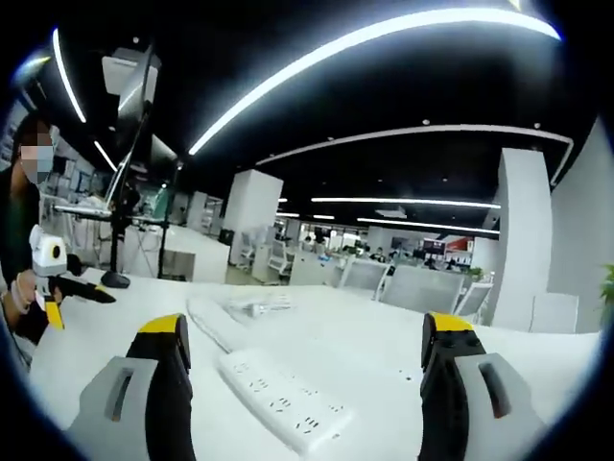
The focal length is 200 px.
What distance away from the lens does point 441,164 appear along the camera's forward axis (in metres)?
2.745

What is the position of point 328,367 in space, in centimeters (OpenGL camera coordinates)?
(4.4, -25.8, -31.7)

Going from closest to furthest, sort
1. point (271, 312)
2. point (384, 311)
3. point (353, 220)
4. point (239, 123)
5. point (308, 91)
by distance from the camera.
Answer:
1. point (271, 312)
2. point (384, 311)
3. point (308, 91)
4. point (239, 123)
5. point (353, 220)

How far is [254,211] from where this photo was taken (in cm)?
478.1

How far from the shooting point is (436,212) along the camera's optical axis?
13.033ft

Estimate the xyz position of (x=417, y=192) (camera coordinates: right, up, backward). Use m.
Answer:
(2.477, 0.823, -3.942)

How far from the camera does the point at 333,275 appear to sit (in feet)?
8.481

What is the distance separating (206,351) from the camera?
280mm

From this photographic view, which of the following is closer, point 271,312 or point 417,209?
point 271,312

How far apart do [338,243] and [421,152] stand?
2800mm

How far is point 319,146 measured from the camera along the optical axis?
3.234 metres

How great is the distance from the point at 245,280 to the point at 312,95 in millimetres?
3163

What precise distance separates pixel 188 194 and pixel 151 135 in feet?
13.738

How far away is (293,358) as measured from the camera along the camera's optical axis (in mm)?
331

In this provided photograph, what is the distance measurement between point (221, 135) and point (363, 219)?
366.3cm

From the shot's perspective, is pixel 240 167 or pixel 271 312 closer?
pixel 271 312

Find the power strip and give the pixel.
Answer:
(286, 408)

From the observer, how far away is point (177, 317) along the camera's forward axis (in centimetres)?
9.3
